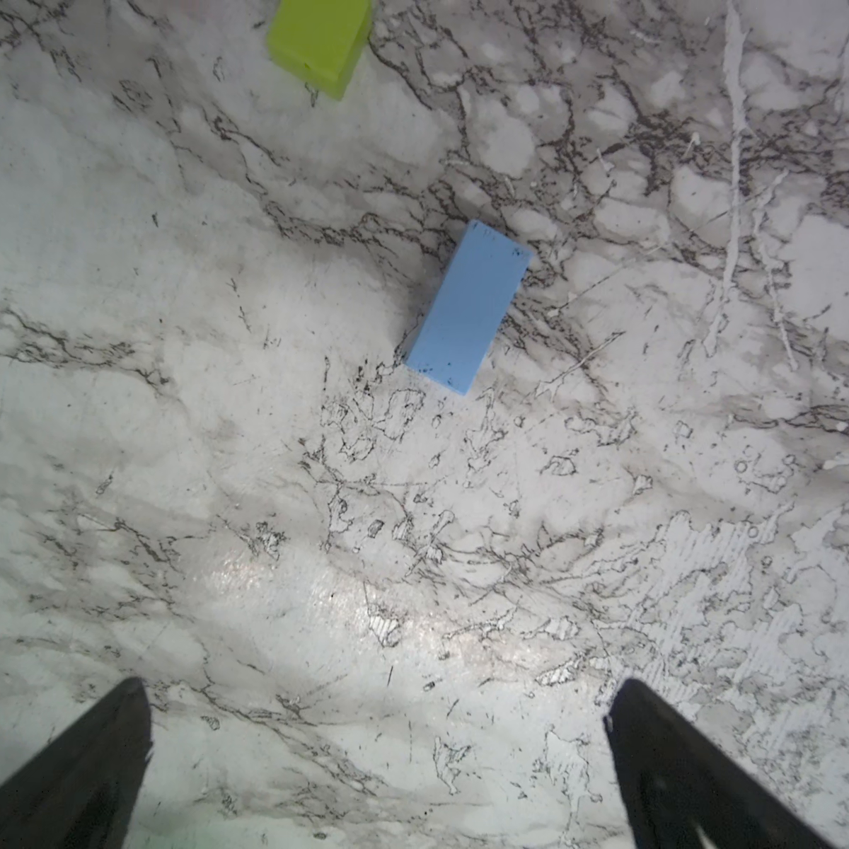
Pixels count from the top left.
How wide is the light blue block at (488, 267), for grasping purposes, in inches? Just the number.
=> 1.1
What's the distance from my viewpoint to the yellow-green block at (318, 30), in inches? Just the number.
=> 7.0
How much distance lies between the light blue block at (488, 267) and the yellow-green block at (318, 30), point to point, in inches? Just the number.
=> 4.1
